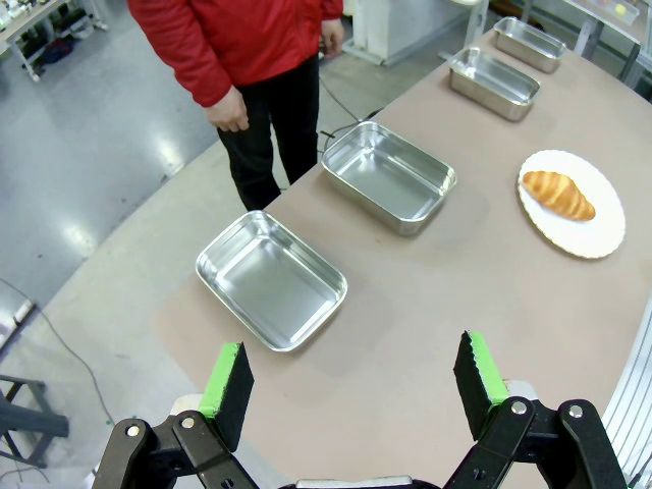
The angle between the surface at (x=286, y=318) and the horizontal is 1 deg.
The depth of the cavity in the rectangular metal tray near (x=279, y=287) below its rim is 5.3 centimeters.
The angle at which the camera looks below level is 61 deg.
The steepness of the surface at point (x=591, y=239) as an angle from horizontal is 9 deg.
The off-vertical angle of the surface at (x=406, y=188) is 89 deg.
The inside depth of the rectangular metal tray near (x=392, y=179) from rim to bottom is 5.5 centimeters.
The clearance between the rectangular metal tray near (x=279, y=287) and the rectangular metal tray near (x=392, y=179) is 9.7 centimeters.
